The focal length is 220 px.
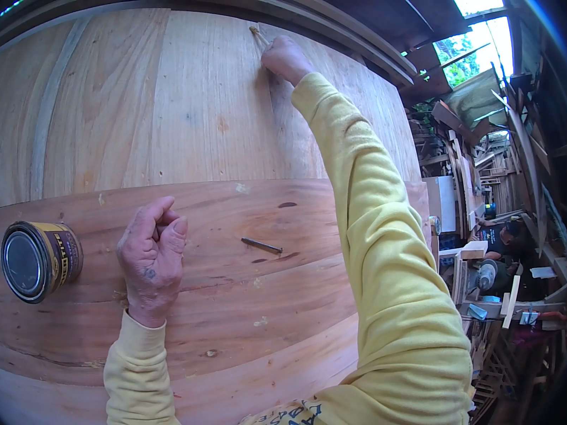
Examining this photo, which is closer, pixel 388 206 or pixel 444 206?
pixel 388 206

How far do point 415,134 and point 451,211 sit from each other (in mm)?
928

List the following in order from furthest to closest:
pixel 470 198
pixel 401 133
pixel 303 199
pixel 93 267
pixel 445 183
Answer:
pixel 445 183
pixel 470 198
pixel 401 133
pixel 303 199
pixel 93 267

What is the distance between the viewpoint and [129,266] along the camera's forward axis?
17.7 centimetres

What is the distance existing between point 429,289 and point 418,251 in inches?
1.64

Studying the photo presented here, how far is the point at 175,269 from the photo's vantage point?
20.4 centimetres

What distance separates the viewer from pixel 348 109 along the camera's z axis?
0.890ft

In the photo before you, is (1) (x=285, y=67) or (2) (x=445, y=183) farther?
(2) (x=445, y=183)

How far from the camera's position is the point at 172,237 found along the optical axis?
21.1cm

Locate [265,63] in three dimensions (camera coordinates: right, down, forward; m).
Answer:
(-0.027, -0.270, 0.328)

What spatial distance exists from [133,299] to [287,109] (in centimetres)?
40.7

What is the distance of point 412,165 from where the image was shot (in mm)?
669

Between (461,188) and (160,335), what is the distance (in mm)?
2407

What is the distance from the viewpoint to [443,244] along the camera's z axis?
213.1 centimetres

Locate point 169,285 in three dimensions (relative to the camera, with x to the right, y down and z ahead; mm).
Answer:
(-119, 78, 199)

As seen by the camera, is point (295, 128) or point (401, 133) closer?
point (295, 128)

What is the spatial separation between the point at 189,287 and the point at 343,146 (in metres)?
0.287

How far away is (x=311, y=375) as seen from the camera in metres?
0.376

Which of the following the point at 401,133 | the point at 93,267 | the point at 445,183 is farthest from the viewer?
the point at 445,183

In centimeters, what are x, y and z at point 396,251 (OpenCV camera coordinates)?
(10.9, 3.7, 18.9)

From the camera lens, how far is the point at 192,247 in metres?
0.286

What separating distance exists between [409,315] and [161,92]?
430 mm

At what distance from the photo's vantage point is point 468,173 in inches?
63.69
